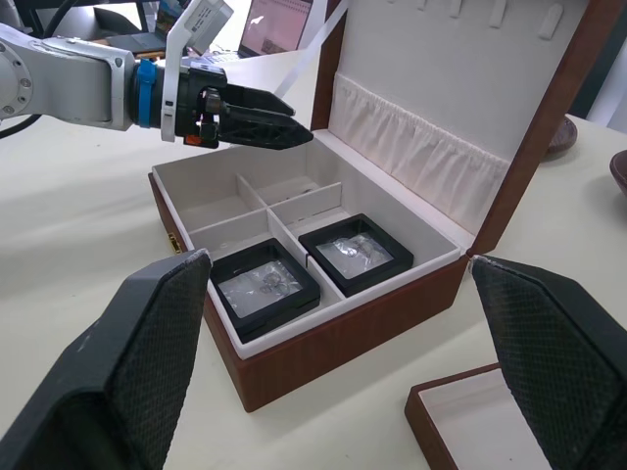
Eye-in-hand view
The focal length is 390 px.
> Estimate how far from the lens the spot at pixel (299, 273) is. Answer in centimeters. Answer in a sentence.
Seen from the camera, the spot at pixel (299, 273) lies at a depth of 28.7 centimetres.
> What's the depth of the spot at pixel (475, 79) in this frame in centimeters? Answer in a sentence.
Relative to the camera, the spot at pixel (475, 79) sits at a depth of 26.1 centimetres.
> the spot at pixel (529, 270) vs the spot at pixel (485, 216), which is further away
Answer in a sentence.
For the spot at pixel (529, 270) versus the spot at pixel (485, 216), the deeper object is the spot at pixel (485, 216).
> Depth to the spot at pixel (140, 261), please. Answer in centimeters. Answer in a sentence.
The estimated depth of the spot at pixel (140, 261) from the camera is 32.9 centimetres.
